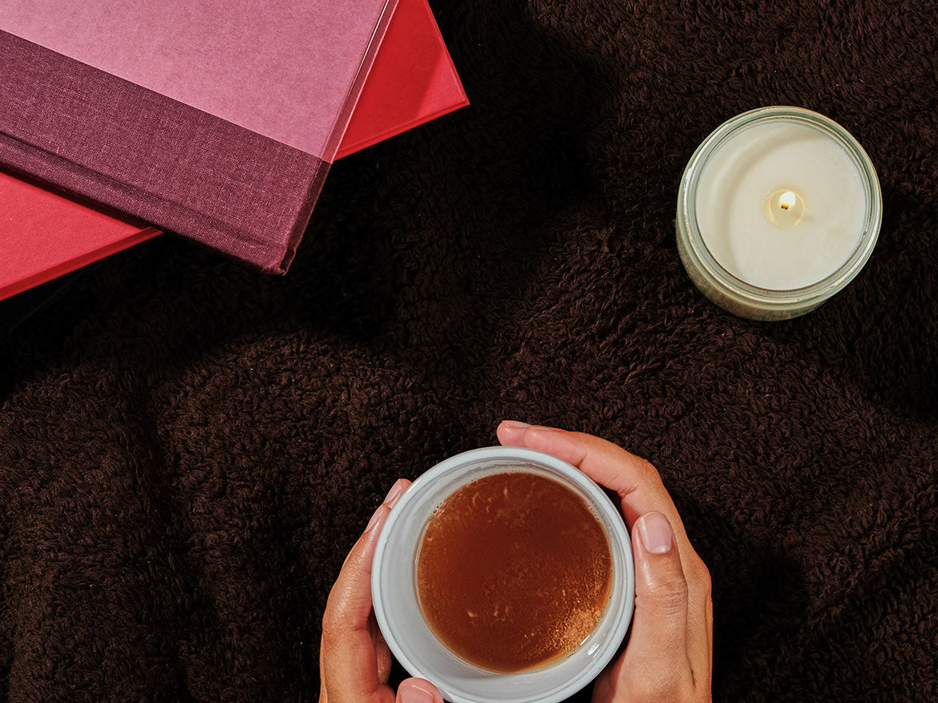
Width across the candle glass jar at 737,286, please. ~0.081 m
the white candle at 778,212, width ~0.081 m
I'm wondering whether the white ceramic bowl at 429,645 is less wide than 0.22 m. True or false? true
